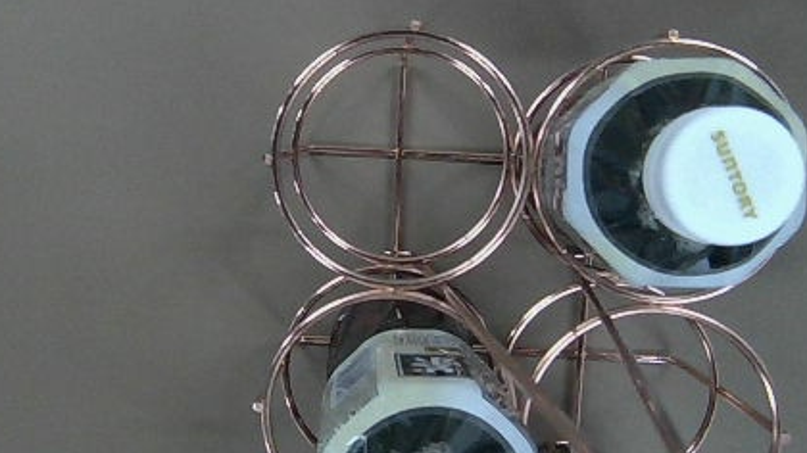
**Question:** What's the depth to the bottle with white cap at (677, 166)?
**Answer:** about 0.205 m

